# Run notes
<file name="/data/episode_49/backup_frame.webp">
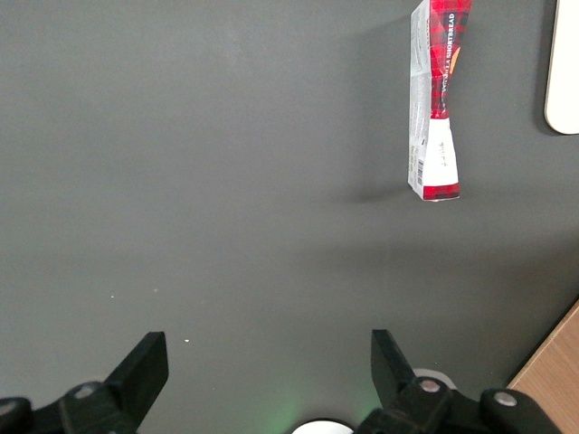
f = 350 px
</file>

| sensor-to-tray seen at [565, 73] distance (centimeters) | 42.6 |
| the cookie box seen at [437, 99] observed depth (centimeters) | 35.8 |
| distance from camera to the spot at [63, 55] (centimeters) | 48.2 |
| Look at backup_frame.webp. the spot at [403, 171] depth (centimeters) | 48.8 |
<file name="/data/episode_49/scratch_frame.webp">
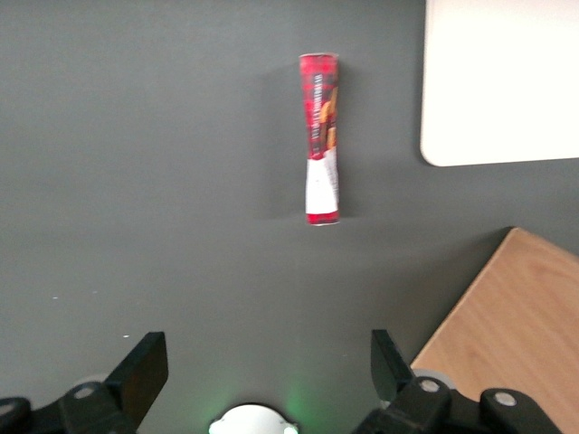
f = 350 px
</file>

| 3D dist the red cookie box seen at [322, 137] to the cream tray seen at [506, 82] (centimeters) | 27.8 |
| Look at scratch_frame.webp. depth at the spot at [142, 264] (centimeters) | 62.4 |
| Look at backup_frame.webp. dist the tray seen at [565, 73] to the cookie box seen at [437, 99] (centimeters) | 20.2 |
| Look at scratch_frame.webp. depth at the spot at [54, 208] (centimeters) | 59.4 |
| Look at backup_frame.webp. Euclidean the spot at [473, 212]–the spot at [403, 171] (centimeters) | 11.8 |
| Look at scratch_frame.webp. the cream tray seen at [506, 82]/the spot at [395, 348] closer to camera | spot at [395, 348] |
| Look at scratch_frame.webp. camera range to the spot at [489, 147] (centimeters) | 51.5 |
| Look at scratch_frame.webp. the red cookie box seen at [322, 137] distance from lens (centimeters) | 43.9 |
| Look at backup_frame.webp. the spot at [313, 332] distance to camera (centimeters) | 58.7 |
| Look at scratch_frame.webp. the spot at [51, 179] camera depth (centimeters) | 57.5 |
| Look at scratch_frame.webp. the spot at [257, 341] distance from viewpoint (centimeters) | 67.2 |
